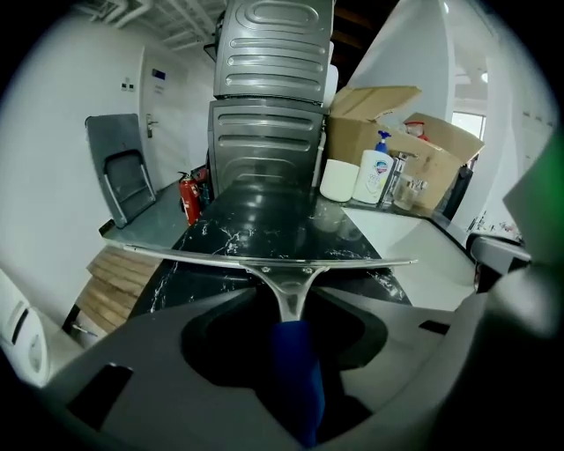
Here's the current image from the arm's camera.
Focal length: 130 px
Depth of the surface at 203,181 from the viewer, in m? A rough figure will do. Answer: 1.03
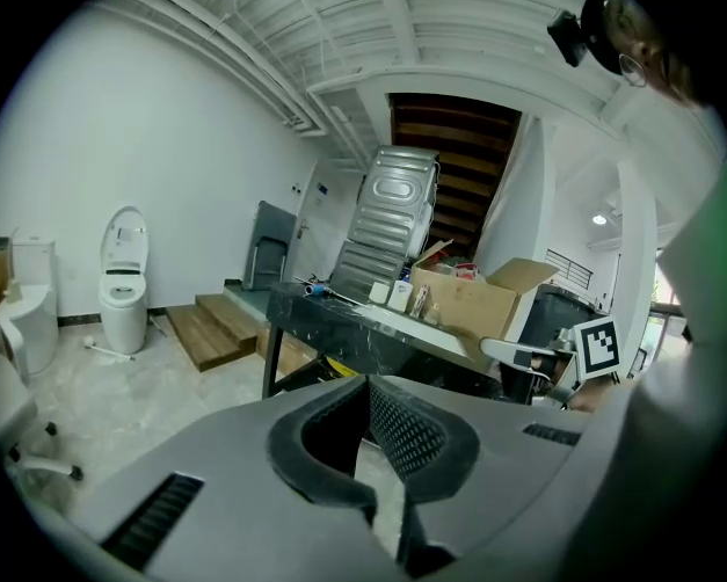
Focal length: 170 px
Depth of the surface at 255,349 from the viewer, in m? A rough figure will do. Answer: 1.44
